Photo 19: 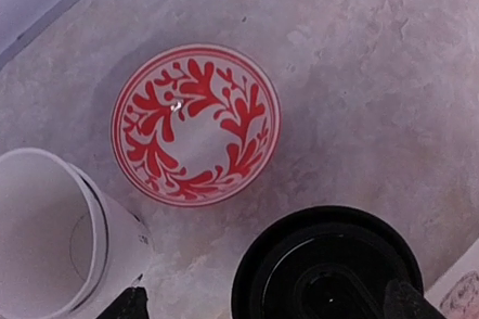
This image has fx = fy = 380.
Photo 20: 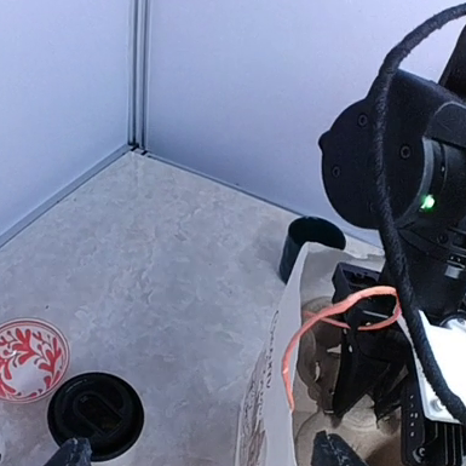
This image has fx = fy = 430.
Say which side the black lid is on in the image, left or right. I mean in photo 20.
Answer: Left
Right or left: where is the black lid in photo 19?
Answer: Right
